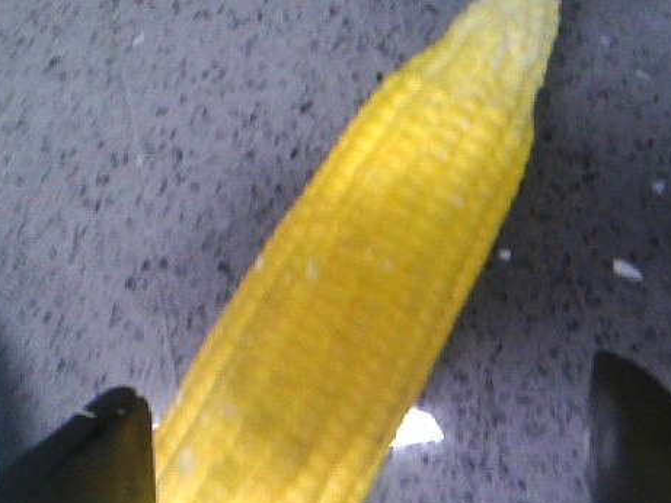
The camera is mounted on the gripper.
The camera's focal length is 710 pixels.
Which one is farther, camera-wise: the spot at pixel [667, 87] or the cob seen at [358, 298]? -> spot at pixel [667, 87]
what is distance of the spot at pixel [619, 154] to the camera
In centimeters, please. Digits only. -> 18.2
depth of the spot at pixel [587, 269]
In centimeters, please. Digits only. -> 18.4
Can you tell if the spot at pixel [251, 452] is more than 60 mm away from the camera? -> yes
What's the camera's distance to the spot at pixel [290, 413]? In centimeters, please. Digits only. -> 15.2
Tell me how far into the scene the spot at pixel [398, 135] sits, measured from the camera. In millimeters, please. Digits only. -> 154
